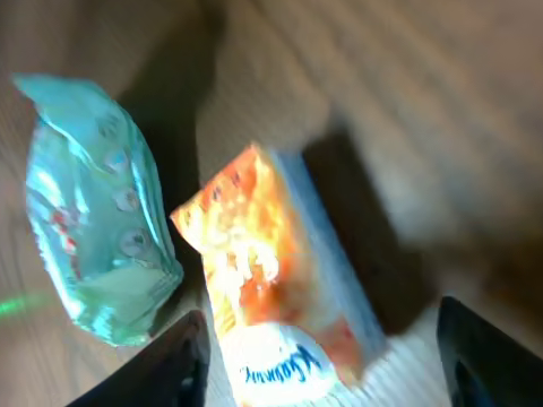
* **the teal packet depth (from camera):** 5.7 inches
* **object length the teal packet:** 4.3 inches
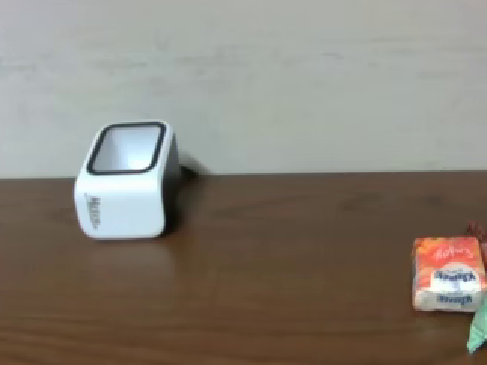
* **the orange pack depth (from camera):** 14.3 inches
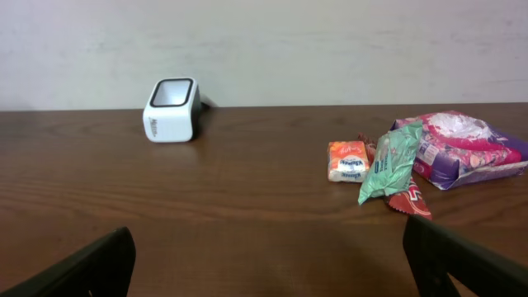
* **the orange pack depth (from camera):** 14.3 inches
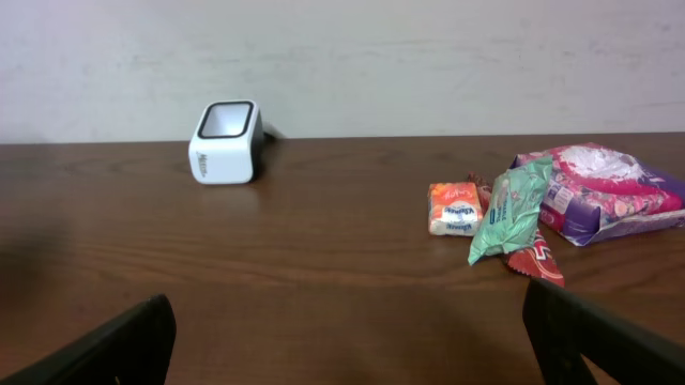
* **the orange pack depth (from camera):** 14.2 inches
